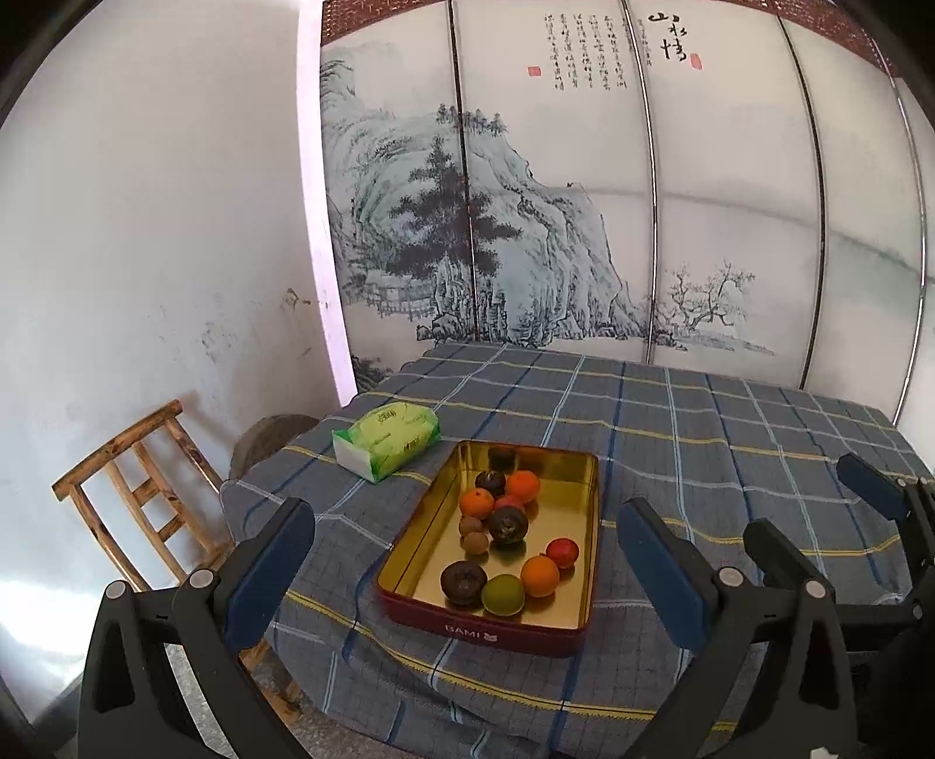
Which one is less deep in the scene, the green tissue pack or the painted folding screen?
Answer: green tissue pack
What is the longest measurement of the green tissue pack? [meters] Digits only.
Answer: 0.16
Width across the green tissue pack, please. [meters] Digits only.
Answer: 0.09
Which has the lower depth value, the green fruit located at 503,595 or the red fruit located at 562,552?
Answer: green fruit
